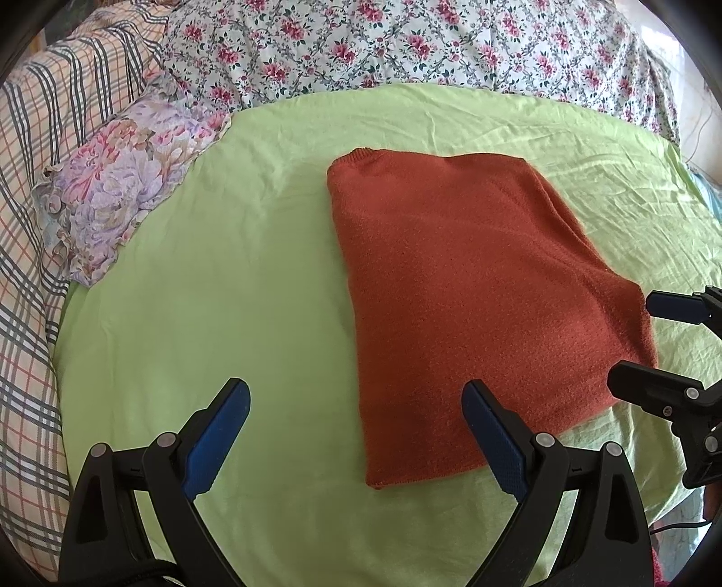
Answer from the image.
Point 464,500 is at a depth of 0.129 metres.
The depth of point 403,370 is 0.150 metres.
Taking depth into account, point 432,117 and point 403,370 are 0.420 metres apart.
